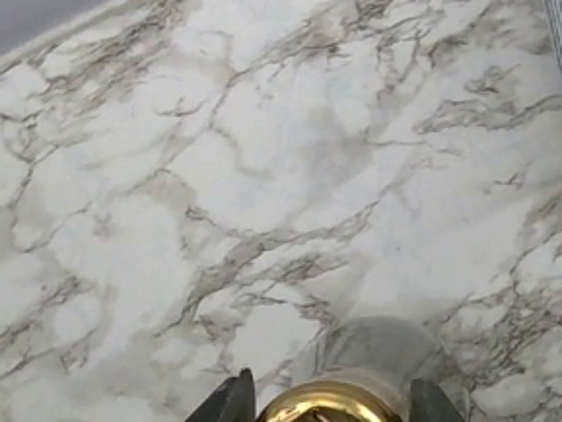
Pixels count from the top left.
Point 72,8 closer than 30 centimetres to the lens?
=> no
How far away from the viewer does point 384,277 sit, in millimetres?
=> 455 millimetres
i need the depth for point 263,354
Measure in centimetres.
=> 45.9 centimetres
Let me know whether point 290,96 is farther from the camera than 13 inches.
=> yes
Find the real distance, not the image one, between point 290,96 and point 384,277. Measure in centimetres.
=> 13.4 centimetres
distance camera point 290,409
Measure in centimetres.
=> 12.1 centimetres
